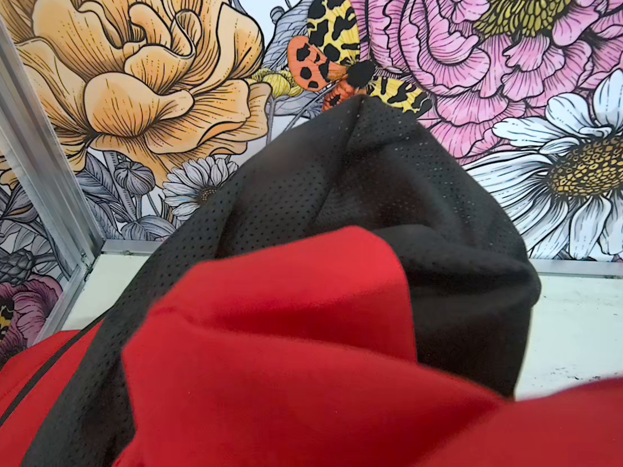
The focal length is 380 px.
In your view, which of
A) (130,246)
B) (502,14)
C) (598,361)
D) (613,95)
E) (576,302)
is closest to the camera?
(502,14)

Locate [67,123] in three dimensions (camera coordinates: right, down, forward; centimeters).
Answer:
(-28.2, -11.9, 42.4)

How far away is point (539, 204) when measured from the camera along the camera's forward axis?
1.588 feet

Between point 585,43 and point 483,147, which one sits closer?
point 585,43

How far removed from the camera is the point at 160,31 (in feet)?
1.19

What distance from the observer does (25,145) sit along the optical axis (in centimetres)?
40.5

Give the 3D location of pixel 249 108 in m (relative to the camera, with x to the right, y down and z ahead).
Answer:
(-0.069, -0.128, 0.413)

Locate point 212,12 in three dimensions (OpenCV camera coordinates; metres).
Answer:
(-0.094, -0.195, 0.351)

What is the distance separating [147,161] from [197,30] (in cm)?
17.0

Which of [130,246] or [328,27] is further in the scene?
[130,246]

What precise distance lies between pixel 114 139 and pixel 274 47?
0.22 metres

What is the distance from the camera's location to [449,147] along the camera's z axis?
0.44 meters

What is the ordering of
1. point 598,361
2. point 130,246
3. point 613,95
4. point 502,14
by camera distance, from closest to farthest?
point 502,14 < point 613,95 < point 598,361 < point 130,246

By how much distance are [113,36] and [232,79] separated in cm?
12.0

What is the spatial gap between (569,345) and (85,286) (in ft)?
1.92

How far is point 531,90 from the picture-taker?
39.1cm

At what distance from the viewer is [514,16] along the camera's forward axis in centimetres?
34.8

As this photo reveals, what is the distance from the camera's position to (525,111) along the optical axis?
0.41 meters

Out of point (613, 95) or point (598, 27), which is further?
point (613, 95)

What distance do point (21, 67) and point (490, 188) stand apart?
535 mm

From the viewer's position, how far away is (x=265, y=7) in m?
0.35

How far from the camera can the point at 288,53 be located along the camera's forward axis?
37.5 centimetres

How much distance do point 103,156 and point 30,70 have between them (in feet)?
0.35
